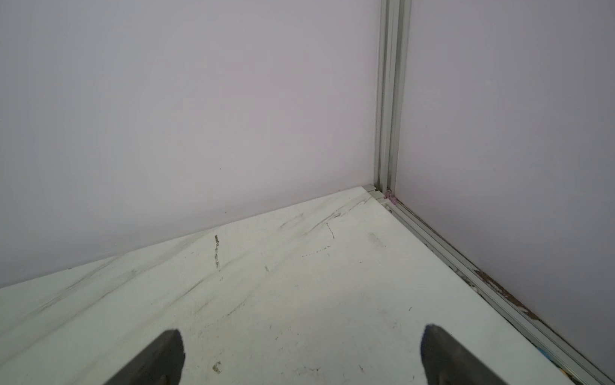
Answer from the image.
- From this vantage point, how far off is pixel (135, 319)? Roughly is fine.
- 29cm.
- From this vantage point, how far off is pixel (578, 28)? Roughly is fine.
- 21cm.
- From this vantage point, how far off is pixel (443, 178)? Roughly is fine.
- 38cm.
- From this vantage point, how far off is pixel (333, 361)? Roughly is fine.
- 24cm.
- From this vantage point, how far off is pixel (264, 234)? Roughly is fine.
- 40cm.
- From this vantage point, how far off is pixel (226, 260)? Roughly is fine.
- 36cm.
